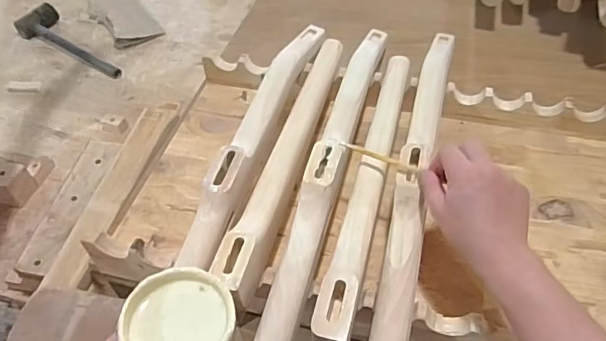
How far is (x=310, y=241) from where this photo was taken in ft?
1.598

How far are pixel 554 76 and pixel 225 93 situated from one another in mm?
517

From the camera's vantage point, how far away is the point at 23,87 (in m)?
1.055

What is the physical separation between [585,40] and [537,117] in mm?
293

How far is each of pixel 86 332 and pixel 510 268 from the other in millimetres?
332

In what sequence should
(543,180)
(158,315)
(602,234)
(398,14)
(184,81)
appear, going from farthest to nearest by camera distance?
(184,81) > (398,14) > (543,180) > (602,234) > (158,315)

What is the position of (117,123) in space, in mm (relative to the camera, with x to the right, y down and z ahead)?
(-350, -89, 946)

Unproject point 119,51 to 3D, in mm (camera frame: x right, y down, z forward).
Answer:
(-416, -271, 1137)

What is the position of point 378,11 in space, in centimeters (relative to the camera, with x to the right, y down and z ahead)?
(14.1, -29.8, 93.0)

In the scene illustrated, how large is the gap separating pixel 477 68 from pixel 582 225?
327 millimetres

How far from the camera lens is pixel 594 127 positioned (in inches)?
25.35

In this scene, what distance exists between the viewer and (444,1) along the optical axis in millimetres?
932

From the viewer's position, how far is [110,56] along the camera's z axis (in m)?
1.127

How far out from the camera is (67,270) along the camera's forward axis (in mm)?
617

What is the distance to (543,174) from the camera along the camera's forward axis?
24.54 inches

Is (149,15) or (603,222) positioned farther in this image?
(149,15)

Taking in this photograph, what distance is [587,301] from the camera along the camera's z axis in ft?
1.686

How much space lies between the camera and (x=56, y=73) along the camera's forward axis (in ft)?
3.587

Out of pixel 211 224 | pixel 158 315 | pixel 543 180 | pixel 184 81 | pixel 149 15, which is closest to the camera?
pixel 158 315

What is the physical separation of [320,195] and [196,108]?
315 millimetres

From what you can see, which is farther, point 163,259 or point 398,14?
point 398,14

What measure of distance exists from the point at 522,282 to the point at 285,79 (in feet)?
1.257

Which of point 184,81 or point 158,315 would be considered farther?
point 184,81
